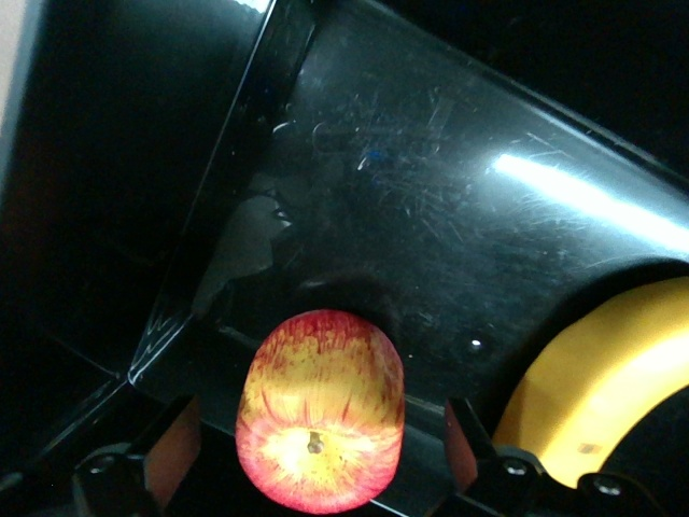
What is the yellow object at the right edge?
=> It looks like a banana.
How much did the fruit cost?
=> Can't tell from the photo.
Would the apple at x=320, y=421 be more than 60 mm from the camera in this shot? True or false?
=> True.
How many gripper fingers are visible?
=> There are two gripper fingers visible.
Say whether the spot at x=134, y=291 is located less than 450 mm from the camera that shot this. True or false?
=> True.
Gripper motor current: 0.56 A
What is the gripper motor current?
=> 0.56 A
